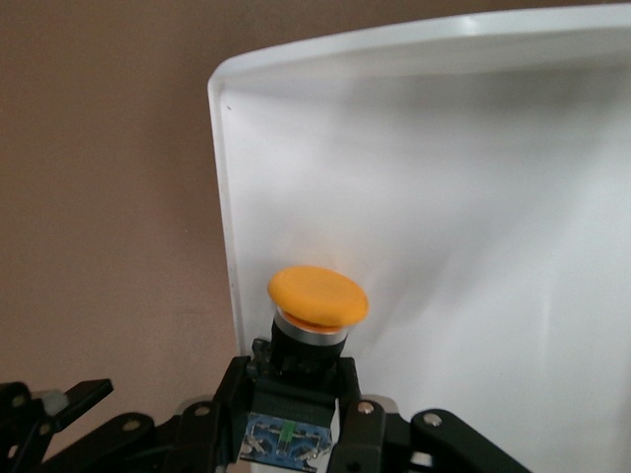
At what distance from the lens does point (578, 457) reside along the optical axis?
193 millimetres

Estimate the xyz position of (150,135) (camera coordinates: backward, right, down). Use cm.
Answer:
(-34.5, -15.2, -9.3)

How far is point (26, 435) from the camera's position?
18.0 cm

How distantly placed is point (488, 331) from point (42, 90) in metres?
0.399

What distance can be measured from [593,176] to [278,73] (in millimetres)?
117

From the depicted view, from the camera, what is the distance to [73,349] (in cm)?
40.5

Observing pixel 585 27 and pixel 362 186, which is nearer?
pixel 585 27

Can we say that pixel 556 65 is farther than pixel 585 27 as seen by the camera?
Yes

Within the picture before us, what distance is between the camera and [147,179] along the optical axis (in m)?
0.356

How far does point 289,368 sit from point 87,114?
323 millimetres

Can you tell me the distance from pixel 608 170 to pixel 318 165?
0.344 feet

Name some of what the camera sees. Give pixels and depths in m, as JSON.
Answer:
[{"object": "drawer", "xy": [473, 218], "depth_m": 0.139}]

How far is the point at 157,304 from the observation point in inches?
15.41

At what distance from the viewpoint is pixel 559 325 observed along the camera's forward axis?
0.500 ft

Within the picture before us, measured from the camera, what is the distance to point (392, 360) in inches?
6.42

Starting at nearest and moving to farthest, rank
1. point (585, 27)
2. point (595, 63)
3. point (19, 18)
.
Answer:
point (585, 27)
point (595, 63)
point (19, 18)

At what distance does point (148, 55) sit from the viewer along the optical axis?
32.8 centimetres

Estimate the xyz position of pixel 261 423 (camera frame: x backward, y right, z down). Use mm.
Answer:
(-141, -21, 69)
